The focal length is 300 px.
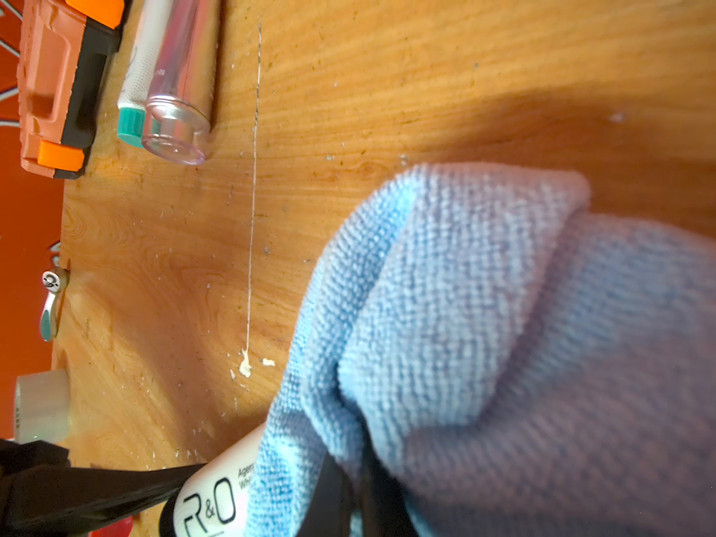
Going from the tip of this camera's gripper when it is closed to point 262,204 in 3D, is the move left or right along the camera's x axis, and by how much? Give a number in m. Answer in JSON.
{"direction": "left", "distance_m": 0.052}

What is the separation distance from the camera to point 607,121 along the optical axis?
0.07m

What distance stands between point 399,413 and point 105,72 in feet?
1.61

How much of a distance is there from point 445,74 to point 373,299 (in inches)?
3.03

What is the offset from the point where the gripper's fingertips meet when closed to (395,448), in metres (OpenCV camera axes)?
(0.007, -0.014, -0.033)

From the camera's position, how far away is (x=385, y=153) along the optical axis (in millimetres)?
113

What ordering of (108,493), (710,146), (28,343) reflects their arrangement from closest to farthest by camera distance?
(710,146), (108,493), (28,343)

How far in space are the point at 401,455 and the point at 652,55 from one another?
0.10 meters

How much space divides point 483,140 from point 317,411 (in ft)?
0.28

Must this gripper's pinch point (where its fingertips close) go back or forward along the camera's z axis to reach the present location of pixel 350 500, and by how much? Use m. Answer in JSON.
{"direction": "back", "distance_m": 0.027}

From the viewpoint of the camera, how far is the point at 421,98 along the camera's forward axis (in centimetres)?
10.4

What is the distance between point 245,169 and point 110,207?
262mm

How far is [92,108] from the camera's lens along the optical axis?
14.71 inches

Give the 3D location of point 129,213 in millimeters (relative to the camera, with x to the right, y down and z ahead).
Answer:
(-223, -50, 292)

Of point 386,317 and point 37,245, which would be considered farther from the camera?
point 37,245

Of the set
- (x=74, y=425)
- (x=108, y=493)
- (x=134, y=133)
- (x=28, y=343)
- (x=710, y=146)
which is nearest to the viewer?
(x=710, y=146)

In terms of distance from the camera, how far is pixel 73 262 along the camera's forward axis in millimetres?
441

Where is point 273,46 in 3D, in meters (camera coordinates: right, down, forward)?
(-0.044, -0.110, 0.157)

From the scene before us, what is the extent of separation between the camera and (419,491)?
63mm

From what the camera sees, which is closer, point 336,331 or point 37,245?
point 336,331

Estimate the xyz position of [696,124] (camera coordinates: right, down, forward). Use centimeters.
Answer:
(7.4, -2.9, 6.4)

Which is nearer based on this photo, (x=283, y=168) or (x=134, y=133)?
(x=283, y=168)

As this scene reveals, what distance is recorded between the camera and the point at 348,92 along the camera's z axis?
0.12 metres

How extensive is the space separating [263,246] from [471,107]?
0.11 m

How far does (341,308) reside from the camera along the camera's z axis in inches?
3.01

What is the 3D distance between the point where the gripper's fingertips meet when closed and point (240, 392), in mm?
99

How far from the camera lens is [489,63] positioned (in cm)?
9.0
